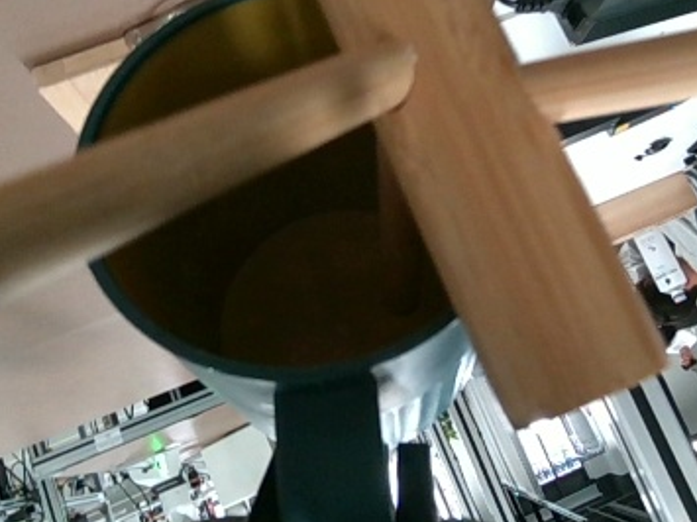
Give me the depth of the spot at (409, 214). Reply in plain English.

About 16.5cm from the camera.

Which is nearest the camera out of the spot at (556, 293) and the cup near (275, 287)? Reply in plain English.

The spot at (556, 293) is in front.

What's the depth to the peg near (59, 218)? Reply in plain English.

Estimated at 7.2cm.

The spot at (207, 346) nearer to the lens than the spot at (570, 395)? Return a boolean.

False

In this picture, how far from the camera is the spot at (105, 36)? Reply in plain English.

The camera is 46.9cm from the spot at (105, 36).

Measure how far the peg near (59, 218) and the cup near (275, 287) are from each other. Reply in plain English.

It comes to 13.7cm.

